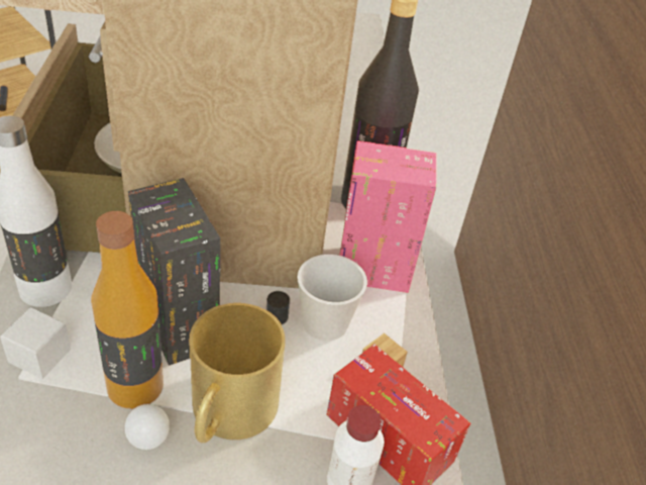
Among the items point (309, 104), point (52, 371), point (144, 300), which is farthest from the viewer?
point (52, 371)

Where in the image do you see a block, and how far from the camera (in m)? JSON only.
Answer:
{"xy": [35, 343], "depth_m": 0.735}

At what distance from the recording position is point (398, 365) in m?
0.730

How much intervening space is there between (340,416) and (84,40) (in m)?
2.213

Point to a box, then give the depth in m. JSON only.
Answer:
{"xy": [389, 212], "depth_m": 0.821}

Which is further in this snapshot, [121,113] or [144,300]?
[121,113]

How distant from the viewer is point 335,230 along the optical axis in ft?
3.204

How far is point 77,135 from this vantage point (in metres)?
1.030

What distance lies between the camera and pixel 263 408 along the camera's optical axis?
71.2 centimetres

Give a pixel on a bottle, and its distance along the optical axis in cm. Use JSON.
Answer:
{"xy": [29, 219], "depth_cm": 74.1}

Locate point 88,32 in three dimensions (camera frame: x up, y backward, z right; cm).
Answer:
(76.1, -261.2, -85.3)

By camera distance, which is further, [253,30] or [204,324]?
[204,324]

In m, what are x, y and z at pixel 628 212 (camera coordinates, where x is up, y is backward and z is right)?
(0.042, -1.038, 0.429)

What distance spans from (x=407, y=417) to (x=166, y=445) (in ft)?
0.792

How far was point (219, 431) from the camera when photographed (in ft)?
2.374

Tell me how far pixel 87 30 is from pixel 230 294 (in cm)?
207.7

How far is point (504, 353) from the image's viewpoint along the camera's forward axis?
1.512m

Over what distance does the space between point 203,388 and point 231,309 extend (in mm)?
84

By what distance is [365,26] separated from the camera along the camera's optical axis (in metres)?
1.425

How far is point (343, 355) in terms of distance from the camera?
2.704 ft
